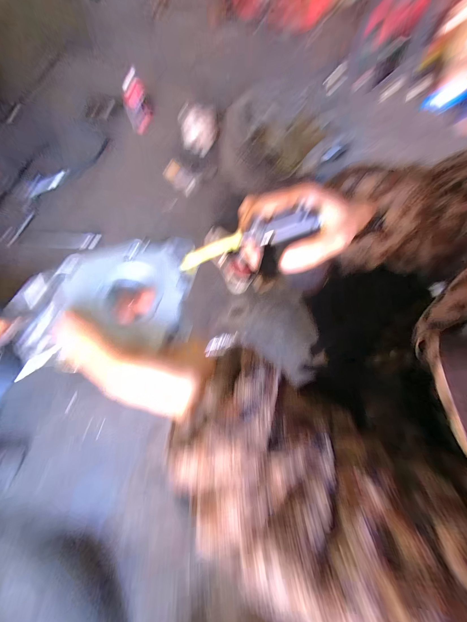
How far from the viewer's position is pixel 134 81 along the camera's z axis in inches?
40.46

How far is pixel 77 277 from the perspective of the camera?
0.184 meters

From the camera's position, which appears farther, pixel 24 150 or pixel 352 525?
pixel 24 150

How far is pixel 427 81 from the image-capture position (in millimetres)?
1376

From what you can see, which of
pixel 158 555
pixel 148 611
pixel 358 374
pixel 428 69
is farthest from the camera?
pixel 428 69

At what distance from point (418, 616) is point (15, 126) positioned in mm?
1808

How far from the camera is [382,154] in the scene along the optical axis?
1314 mm

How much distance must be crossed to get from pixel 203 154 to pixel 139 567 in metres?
1.621

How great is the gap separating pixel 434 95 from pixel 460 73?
0.474 ft

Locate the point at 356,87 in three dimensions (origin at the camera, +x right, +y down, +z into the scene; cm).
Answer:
(85.5, -156.2, 145.4)

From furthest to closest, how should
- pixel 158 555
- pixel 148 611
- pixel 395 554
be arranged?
pixel 158 555
pixel 148 611
pixel 395 554

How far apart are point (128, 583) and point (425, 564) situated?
817 mm

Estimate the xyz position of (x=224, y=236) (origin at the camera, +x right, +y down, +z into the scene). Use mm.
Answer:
(-38, -314, 871)

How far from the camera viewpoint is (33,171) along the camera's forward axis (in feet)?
3.515

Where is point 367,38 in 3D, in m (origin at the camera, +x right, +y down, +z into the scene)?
(1.021, -2.074, 1.588)

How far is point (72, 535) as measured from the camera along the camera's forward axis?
0.547m

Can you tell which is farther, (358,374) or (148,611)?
(148,611)

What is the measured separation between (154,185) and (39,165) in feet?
1.803

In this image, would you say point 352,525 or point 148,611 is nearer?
point 352,525

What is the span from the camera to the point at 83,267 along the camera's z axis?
18.8 cm

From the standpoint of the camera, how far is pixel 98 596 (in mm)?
522

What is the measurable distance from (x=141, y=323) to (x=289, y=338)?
26.64 inches

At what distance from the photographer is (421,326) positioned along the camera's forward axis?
0.242 metres
